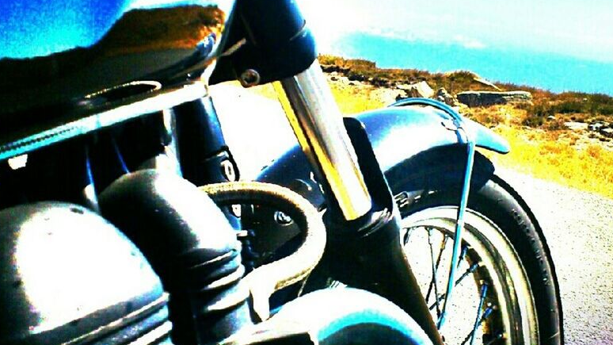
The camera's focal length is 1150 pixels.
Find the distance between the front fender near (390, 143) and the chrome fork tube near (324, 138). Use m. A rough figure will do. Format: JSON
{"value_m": 0.2}
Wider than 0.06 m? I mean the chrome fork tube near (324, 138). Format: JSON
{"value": false}
